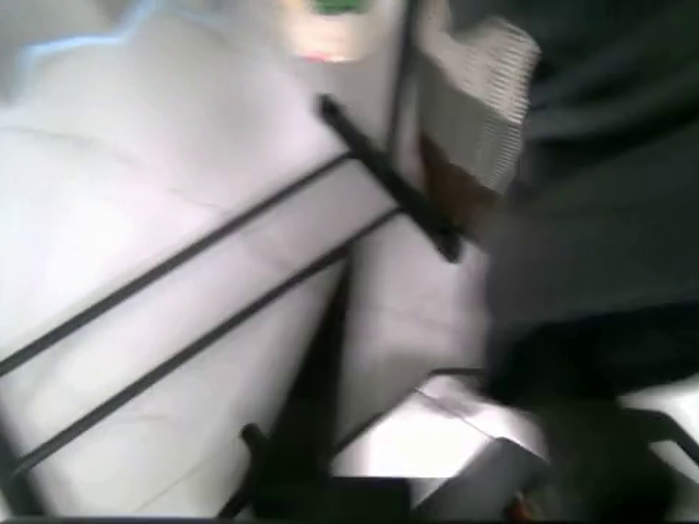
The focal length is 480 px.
Depth estimate for the spot at (158, 21), please.
1: 97 centimetres
2: 52 centimetres
1
Depth estimate for the spot at (471, 57), please.
1: 8 centimetres
2: 49 centimetres
3: 27 centimetres
4: 14 centimetres
2
Depth estimate for the spot at (96, 93), please.
1: 184 centimetres
2: 91 centimetres
2
Depth estimate for the spot at (446, 278), please.
1: 171 centimetres
2: 81 centimetres
2
Depth estimate for the spot at (206, 243), please.
1: 123 centimetres
2: 81 centimetres
2
